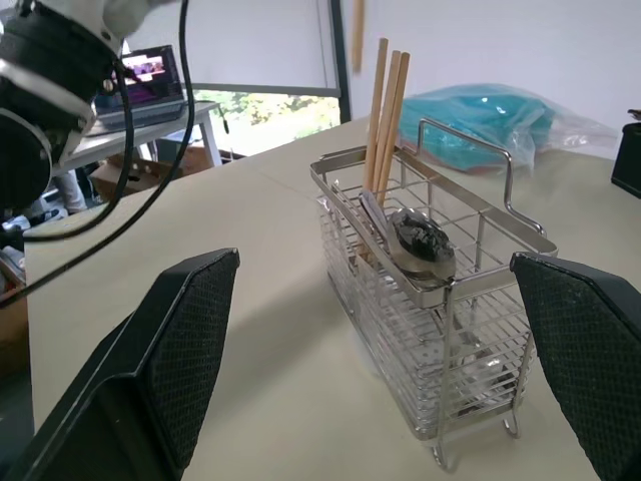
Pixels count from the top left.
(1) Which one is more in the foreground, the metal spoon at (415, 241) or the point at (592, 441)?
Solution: point at (592, 441)
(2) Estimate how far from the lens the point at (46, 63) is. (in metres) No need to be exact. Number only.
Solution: 0.23
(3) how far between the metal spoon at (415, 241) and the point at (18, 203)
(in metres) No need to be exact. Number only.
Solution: 0.23
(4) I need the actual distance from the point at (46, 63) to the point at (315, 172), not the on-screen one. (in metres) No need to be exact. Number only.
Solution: 0.20
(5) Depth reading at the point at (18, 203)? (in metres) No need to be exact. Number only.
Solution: 0.23
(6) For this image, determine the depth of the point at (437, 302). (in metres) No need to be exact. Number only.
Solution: 0.20
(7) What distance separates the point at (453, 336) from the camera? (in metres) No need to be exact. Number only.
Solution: 0.22
